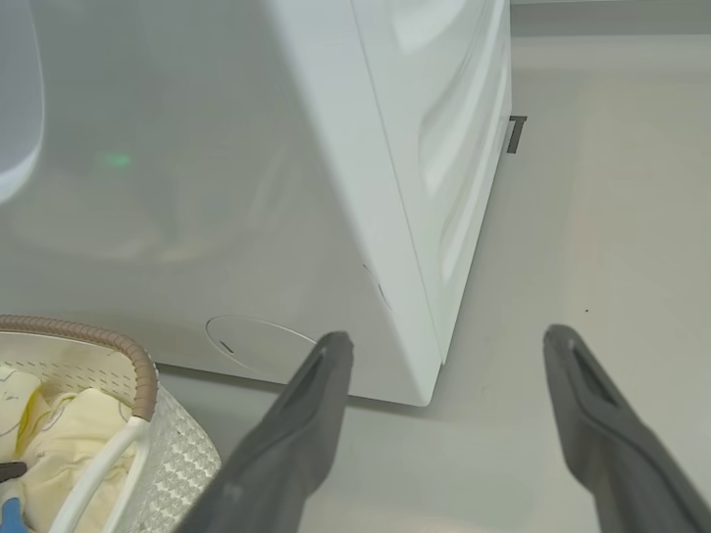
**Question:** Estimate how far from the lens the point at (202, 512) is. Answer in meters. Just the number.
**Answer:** 0.070

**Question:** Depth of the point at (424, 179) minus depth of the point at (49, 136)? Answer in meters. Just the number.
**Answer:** 0.058

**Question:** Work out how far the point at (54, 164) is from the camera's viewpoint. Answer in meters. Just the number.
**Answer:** 0.259

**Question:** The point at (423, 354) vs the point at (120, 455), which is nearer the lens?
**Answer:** point at (120, 455)

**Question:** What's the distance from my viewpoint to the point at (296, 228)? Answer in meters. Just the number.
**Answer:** 0.235

